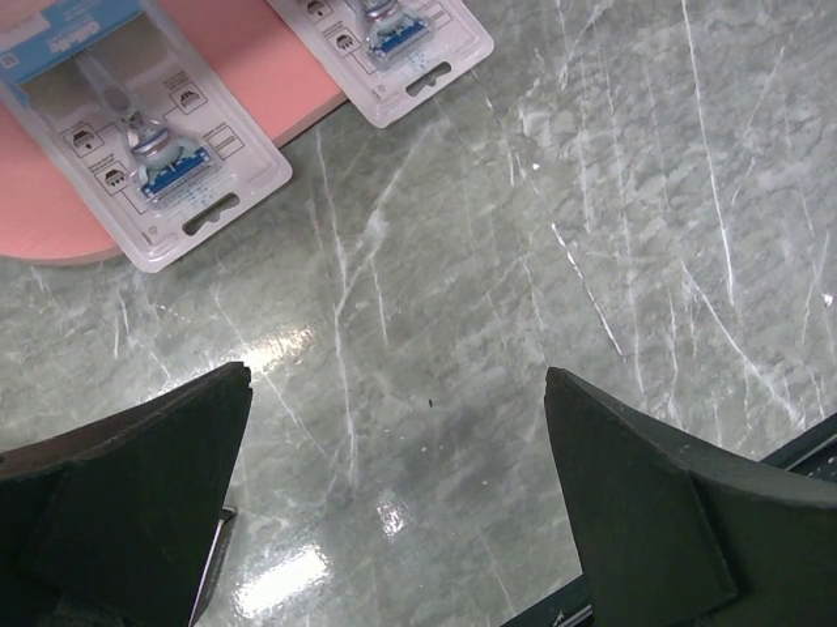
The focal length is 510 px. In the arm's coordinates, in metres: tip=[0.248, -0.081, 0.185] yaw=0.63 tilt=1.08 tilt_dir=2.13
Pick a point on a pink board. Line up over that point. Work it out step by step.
Pink board: pixel (266, 65)
Where the gripper would land: (367, 397)
Offset right in the picture ≈ -0.070 m
Offset up in the picture ≈ 0.199 m
Picture right, in the arm's axes = (cos(yaw), sin(yaw)) = (cos(0.63), sin(0.63)) = (0.808, 0.589)
Picture up, in the arm's axes = (-sin(yaw), cos(yaw)) = (-0.589, 0.808)
Move = offset right × picture right + offset up × picture up = -0.070 × (0.808, 0.589) + 0.199 × (-0.589, 0.808) = (-0.174, 0.120) m
Target = tip + move = (0.248, -0.081) + (-0.174, 0.120) = (0.074, 0.039) m
Length of the move = √((-0.174)² + 0.120²) = 0.211 m
Lined up before moving (within 0.02 m)? 0.211 ≥ 0.02, so no
